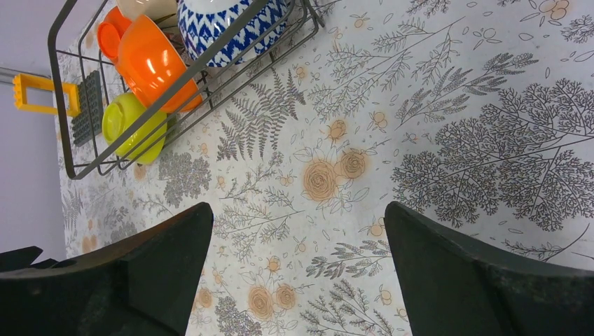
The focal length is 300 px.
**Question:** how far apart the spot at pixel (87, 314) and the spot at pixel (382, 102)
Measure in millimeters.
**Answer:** Estimated: 270 mm.

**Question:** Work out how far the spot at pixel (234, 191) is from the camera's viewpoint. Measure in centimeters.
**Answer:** About 39.5 cm from the camera.

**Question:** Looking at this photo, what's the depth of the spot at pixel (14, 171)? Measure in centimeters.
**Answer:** 72.0 cm.

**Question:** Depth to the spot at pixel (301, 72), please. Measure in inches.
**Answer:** I'd say 13.2 in.

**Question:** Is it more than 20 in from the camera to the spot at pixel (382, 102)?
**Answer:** Nope.

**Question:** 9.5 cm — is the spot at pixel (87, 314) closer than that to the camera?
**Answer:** Yep.

